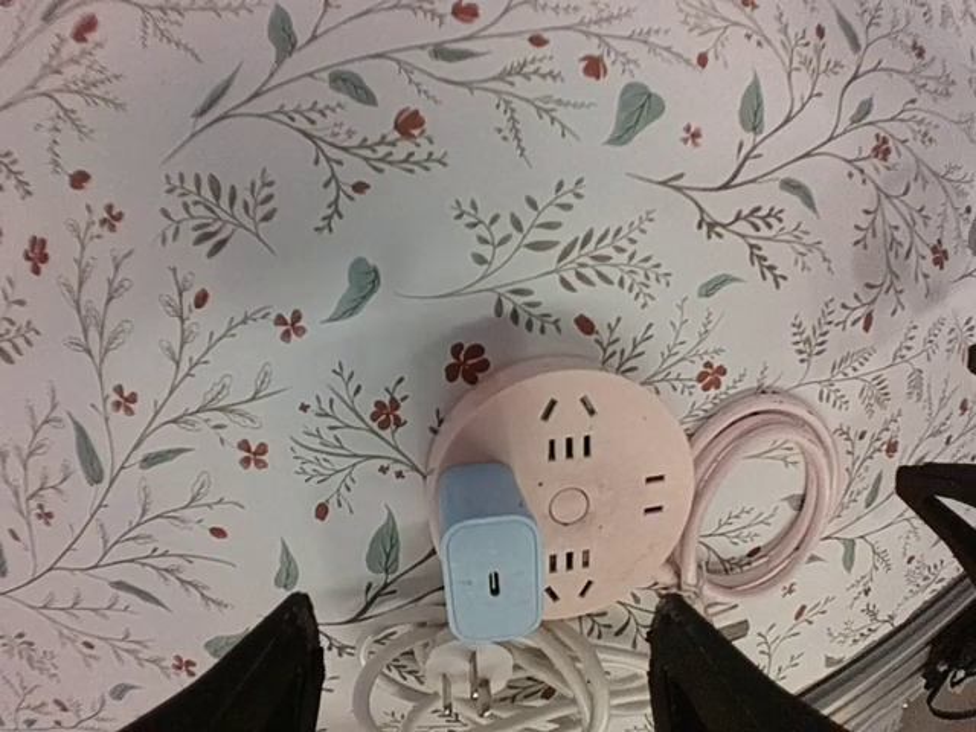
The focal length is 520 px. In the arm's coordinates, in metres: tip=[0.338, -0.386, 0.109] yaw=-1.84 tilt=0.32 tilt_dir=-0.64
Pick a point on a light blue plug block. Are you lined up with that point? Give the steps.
Light blue plug block: at (490, 529)
Going straight down, the gripper lands at: (467, 537)
Gap right in the picture ≈ 0.007 m
Gap up in the picture ≈ 0.002 m
Picture right, in the arm's axes = (cos(yaw), sin(yaw)) = (cos(-1.84), sin(-1.84)) = (-0.266, -0.964)
Picture up, in the arm's axes = (-sin(yaw), cos(yaw)) = (0.964, -0.266)
Move = gap right * picture right + gap up * picture up = 0.007 * (-0.266, -0.964) + 0.002 * (0.964, -0.266) = (0.000, -0.007) m
New position = tip + move = (0.338, -0.386) + (0.000, -0.007) = (0.338, -0.393) m
Distance to move = sqrt(0.000^2 + (-0.007)^2) = 0.007 m
Lined up (within 0.02 m)? 0.007 < 0.02, so yes
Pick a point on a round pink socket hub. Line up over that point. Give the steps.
Round pink socket hub: at (598, 456)
Going straight down, the gripper lands at: (467, 537)
Gap right in the picture ≈ 0.050 m
Gap up in the picture ≈ 0.007 m
Picture right, in the arm's axes = (cos(yaw), sin(yaw)) = (cos(-1.84), sin(-1.84)) = (-0.266, -0.964)
Picture up, in the arm's axes = (-sin(yaw), cos(yaw)) = (0.964, -0.266)
Move = gap right * picture right + gap up * picture up = 0.050 * (-0.266, -0.964) + 0.007 * (0.964, -0.266) = (-0.007, -0.050) m
New position = tip + move = (0.338, -0.386) + (-0.007, -0.050) = (0.331, -0.436) m
Distance to move = sqrt((-0.007)^2 + (-0.050)^2) = 0.050 m
Lined up before the move (within 0.02 m)? 0.050 >= 0.02, so no
